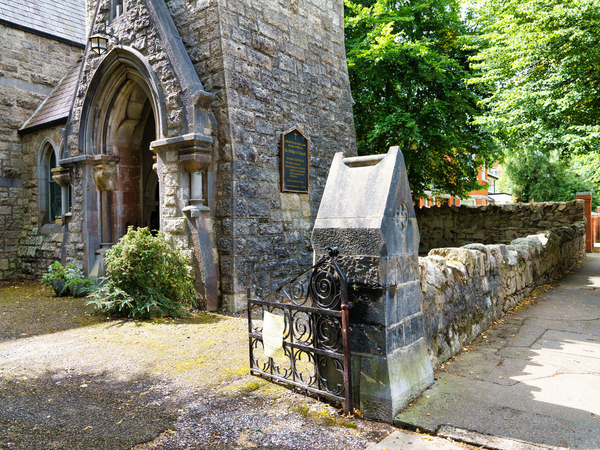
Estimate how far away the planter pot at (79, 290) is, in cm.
784.4
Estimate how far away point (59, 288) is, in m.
7.980
